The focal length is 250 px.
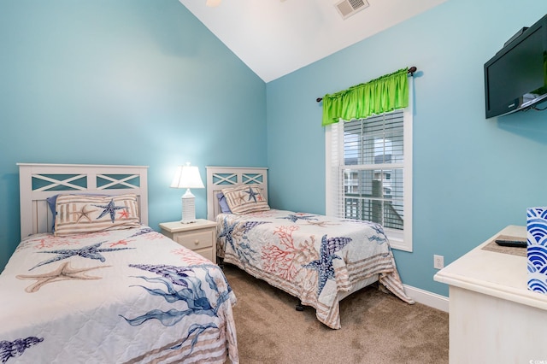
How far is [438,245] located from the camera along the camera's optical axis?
2.16 metres

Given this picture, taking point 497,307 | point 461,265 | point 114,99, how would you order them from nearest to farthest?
1. point 497,307
2. point 461,265
3. point 114,99

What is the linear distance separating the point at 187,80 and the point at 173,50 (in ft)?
1.16

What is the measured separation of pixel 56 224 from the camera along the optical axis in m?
2.04

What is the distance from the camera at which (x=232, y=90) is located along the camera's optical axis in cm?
354

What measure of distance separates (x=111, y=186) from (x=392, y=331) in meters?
2.83

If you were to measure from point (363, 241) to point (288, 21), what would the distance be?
247cm

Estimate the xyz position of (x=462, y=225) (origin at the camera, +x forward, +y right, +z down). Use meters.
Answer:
(2.03, 1.52, 0.35)

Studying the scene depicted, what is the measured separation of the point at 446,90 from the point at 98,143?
3.26 m

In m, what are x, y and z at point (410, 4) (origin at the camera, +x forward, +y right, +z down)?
(2.21, 1.20, -1.55)

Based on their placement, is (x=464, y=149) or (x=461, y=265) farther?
(x=464, y=149)

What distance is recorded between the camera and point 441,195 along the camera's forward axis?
214cm

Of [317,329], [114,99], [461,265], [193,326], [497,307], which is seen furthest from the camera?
[114,99]

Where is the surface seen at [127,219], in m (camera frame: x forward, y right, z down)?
(2.28, -1.32, 0.34)

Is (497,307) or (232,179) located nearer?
(497,307)

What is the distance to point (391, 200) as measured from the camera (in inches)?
101

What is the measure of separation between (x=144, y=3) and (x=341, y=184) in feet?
9.88

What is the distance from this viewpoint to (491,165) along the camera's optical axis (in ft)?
6.19

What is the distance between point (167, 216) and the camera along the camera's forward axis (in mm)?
3006

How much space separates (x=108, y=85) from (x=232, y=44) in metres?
1.64

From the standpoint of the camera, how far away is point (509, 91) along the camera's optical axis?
1.57m

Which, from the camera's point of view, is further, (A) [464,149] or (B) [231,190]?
(B) [231,190]

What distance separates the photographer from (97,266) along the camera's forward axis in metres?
1.32
